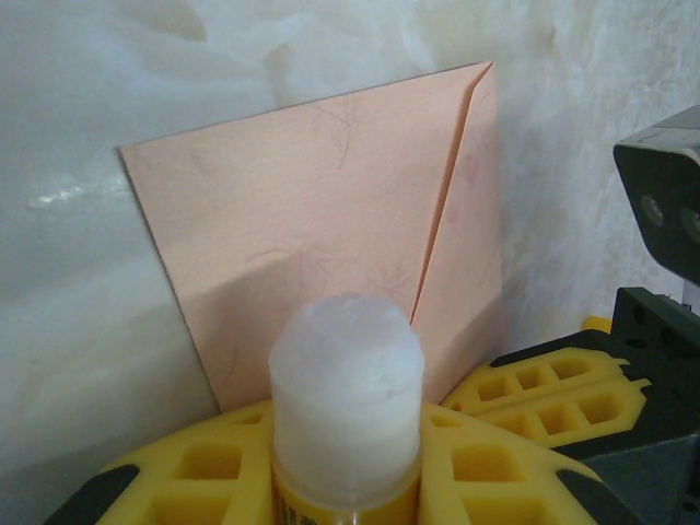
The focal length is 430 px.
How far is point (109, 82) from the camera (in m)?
0.064
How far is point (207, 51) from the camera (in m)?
0.073
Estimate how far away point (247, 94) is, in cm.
8.0
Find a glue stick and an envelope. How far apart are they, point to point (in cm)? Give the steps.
Glue stick: at (346, 360), depth ≈ 5.7 cm
Envelope: at (363, 191), depth ≈ 10.3 cm
Gap in the image plane ≈ 3.0 cm
Depth gap = 10.3 - 5.7 = 4.6 cm
Straight-line distance = sqrt(gap in the image plane^2 + depth gap^2) = sqrt(3.0^2 + 4.6^2) = 5.5 cm
